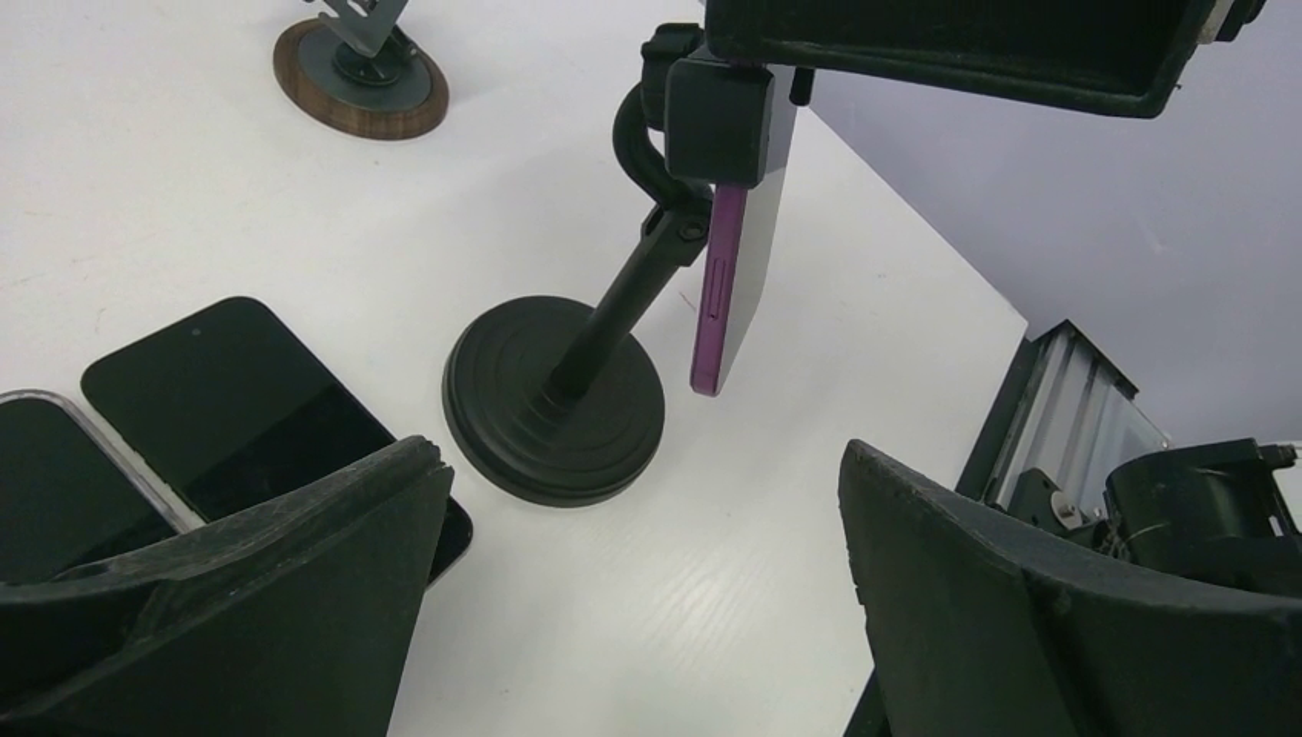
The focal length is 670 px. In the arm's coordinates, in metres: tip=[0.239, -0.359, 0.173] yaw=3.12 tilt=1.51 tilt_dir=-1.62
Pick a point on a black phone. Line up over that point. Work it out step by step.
Black phone: pixel (79, 513)
Going straight down, the gripper lands at: (477, 622)
Error right in the picture ≈ -0.141 m
Error up in the picture ≈ 0.015 m
Picture right, in the arm's axes = (cos(yaw), sin(yaw)) = (cos(3.12), sin(3.12)) = (-1.000, 0.022)
Picture up, in the arm's axes = (-sin(yaw), cos(yaw)) = (-0.022, -1.000)
Move = error right × picture right + error up × picture up = -0.141 × (-1.000, 0.022) + 0.015 × (-0.022, -1.000) = (0.141, -0.018) m
Target = tip + move = (0.239, -0.359) + (0.141, -0.018) = (0.380, -0.377) m
Length of the move = √(0.141² + (-0.018)²) = 0.142 m
Lined up to begin with (within 0.02 m)? 0.142 ≥ 0.02, so no
